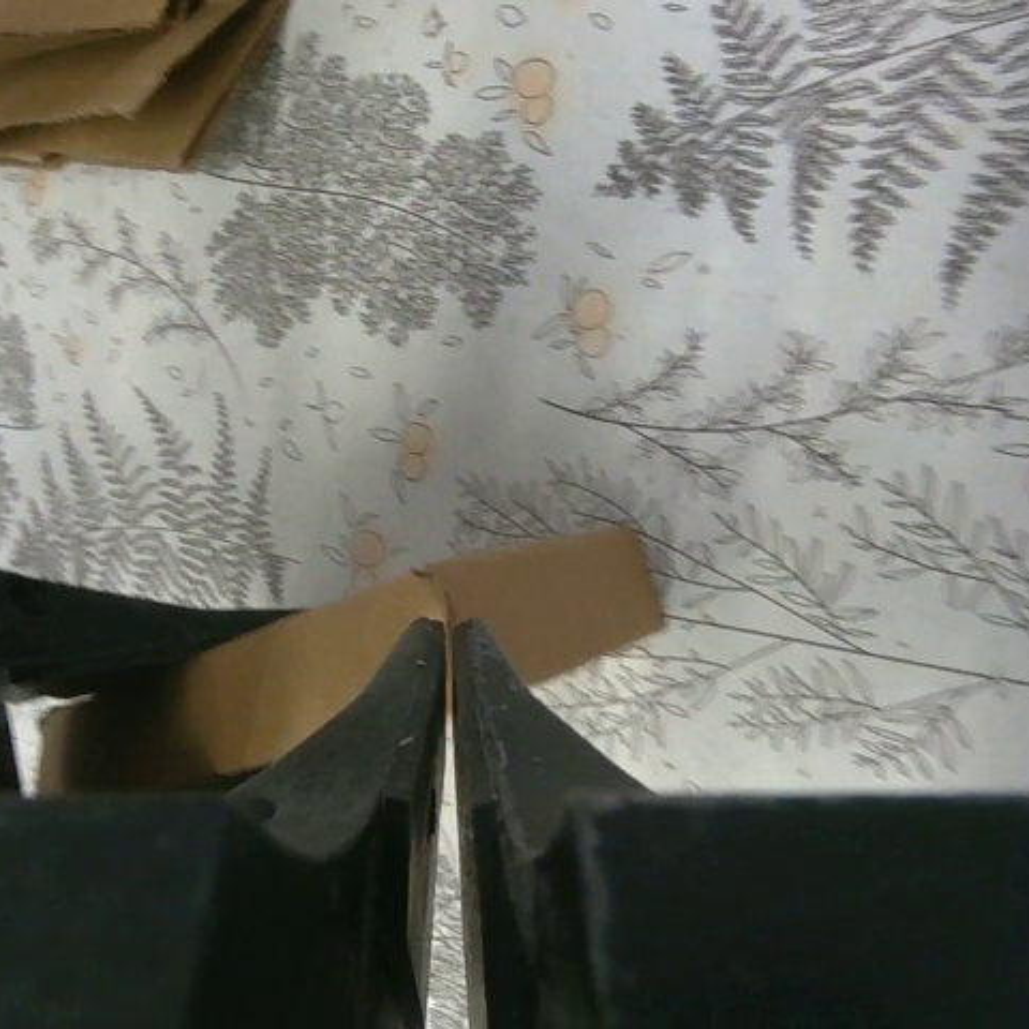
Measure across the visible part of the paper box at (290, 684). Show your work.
Real size ≈ 14.9 cm
Edges: (40, 762), (648, 573)
Size in the image = √((648 - 40)² + (762 - 573)²) = 637 px
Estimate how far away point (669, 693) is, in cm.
22.1
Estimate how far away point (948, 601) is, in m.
0.185
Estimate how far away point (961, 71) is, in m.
0.177
